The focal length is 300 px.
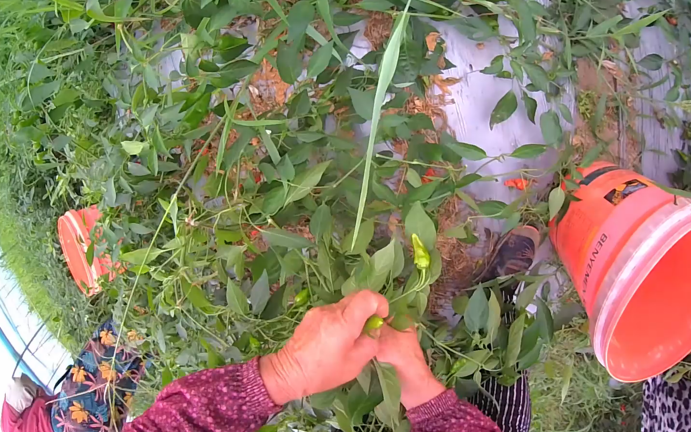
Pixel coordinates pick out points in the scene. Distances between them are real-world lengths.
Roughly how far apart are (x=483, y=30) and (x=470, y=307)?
1.363 feet

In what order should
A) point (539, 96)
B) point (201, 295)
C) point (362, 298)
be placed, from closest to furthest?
point (362, 298)
point (201, 295)
point (539, 96)

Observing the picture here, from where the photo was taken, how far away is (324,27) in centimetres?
47.5

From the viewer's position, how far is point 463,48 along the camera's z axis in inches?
16.91

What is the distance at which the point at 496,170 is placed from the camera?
500 mm

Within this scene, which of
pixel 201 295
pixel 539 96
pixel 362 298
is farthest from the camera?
pixel 539 96

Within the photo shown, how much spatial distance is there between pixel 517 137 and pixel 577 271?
26.5 cm

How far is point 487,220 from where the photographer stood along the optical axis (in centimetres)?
55.6

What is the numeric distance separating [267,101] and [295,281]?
394 millimetres

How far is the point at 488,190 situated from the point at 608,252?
0.277m

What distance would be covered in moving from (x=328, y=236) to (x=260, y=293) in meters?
0.127

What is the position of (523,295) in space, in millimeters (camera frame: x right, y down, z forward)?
(329, 143, 461)

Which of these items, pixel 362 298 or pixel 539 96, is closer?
pixel 362 298

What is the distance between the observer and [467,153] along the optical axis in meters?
0.344

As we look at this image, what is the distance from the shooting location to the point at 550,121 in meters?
0.370

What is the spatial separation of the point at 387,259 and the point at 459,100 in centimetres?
34.5

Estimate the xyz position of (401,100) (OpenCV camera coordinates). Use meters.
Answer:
(0.100, -0.215, 0.515)

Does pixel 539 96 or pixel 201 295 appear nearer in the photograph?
pixel 201 295

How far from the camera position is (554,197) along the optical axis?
384mm

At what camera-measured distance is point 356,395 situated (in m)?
0.307

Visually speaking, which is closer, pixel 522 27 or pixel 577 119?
pixel 522 27

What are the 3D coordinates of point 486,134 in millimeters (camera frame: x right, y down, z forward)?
(252, -153, 483)

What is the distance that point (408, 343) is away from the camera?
293mm
